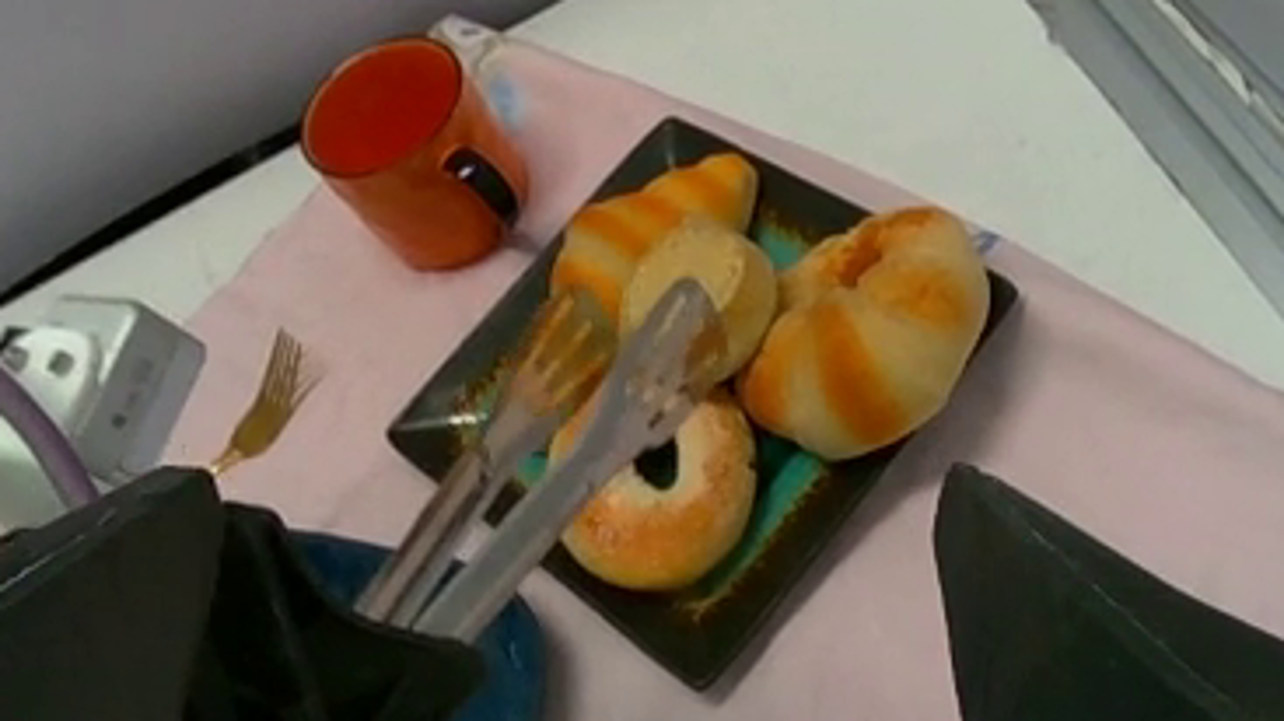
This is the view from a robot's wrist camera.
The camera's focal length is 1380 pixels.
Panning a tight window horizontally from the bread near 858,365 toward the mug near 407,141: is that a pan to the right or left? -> left
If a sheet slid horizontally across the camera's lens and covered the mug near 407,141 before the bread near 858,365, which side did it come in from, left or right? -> left
